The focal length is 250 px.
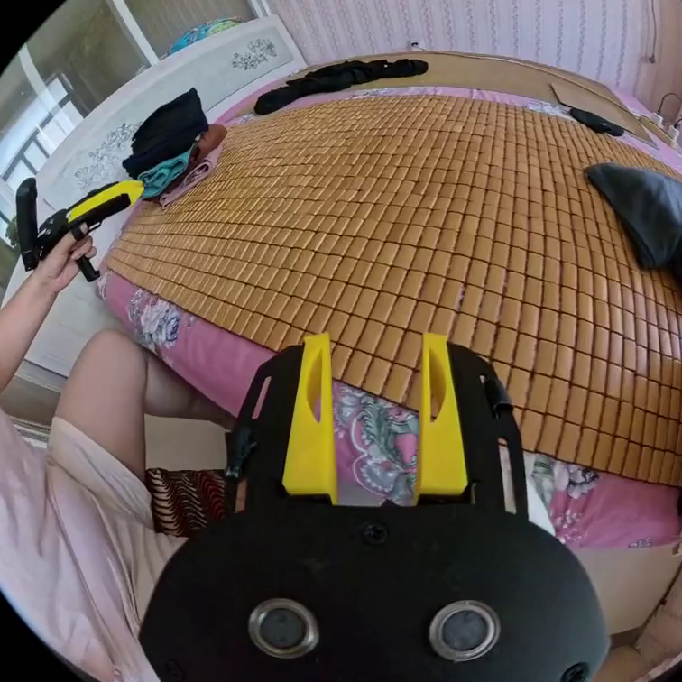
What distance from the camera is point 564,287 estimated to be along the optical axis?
0.727 feet

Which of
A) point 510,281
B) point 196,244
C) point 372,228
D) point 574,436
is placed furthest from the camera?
point 196,244

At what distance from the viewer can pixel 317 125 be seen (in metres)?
0.561

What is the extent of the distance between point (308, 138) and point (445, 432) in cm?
73.8

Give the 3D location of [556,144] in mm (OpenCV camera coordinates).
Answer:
(446, -428, 307)

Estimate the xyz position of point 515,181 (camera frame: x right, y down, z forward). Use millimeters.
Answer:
(279, -265, 299)

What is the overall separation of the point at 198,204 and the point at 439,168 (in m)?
0.594

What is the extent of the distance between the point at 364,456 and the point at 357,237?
284mm

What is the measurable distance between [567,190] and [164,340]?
771 mm

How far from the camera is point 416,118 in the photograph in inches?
17.66

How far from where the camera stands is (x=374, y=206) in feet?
1.183

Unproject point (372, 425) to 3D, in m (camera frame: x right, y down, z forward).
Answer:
(0.031, 0.087, 0.250)

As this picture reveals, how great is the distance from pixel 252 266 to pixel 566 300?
44.8 centimetres

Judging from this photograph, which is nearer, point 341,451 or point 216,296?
point 341,451

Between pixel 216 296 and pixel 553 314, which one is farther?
pixel 216 296

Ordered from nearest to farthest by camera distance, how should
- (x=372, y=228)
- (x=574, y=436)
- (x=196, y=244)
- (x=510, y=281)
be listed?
(x=574, y=436)
(x=510, y=281)
(x=372, y=228)
(x=196, y=244)

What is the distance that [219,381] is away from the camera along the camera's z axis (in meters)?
0.355

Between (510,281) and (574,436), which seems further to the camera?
(510,281)

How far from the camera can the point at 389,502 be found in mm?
237

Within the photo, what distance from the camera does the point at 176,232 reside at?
1.781 ft

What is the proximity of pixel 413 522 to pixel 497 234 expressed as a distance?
348 mm

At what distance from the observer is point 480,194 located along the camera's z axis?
0.307 metres

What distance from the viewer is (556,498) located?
6.26 inches
